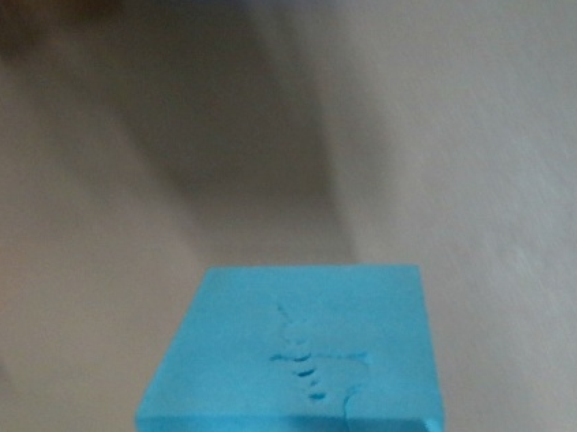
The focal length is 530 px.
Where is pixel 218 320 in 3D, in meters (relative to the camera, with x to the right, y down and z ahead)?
(-0.016, 0.025, 0.125)

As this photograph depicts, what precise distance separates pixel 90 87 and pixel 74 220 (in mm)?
64

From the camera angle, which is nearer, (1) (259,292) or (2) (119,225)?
(1) (259,292)

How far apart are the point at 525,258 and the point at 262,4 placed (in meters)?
0.158

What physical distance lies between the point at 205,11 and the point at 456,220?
137 mm

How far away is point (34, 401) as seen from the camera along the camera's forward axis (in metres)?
0.308

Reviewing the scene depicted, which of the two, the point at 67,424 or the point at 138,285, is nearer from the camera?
the point at 138,285

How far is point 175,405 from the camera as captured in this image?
103 millimetres

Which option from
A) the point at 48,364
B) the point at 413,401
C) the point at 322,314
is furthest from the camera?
the point at 48,364

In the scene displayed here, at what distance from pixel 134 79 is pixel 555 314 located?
0.219 m

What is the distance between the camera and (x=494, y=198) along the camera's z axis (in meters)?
0.224

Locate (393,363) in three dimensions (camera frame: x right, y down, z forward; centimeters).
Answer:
(2.2, 3.1, 10.7)

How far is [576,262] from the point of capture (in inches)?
8.97

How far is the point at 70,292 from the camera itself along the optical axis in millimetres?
278

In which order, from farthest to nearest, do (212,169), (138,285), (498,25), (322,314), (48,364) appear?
1. (48,364)
2. (138,285)
3. (212,169)
4. (498,25)
5. (322,314)

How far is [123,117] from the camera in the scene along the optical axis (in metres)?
0.240

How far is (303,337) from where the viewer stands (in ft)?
0.383

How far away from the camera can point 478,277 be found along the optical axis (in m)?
0.238

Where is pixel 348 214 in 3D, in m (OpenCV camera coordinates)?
(0.027, 0.000, 0.238)

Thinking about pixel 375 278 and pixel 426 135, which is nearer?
pixel 375 278

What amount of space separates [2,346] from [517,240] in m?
0.272

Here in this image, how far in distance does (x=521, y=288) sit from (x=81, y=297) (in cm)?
21.8

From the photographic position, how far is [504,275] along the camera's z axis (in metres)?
0.236
